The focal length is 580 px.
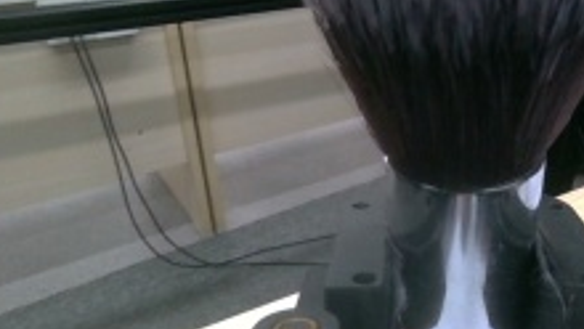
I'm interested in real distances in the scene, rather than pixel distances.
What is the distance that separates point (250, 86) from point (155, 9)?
60.4 cm

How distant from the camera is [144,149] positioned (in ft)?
4.75

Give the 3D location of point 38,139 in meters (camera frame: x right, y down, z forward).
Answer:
(-0.518, -0.049, 1.322)

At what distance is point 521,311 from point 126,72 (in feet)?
4.41

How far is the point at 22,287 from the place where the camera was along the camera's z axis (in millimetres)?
1531

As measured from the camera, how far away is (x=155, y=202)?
5.622 ft

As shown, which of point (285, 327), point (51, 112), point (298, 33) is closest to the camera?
point (285, 327)

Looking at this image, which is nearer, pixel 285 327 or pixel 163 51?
pixel 285 327

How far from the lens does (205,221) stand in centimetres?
163.9

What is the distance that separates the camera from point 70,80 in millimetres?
1301

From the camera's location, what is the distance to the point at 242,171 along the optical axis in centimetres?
169.7

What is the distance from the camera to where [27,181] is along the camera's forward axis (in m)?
1.35

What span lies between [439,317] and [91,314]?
1.49 meters

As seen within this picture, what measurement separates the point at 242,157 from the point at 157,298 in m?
0.45

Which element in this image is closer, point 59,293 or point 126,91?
point 126,91

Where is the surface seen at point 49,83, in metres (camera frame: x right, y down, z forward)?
(-0.482, -0.161, 1.290)

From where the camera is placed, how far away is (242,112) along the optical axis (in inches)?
60.88
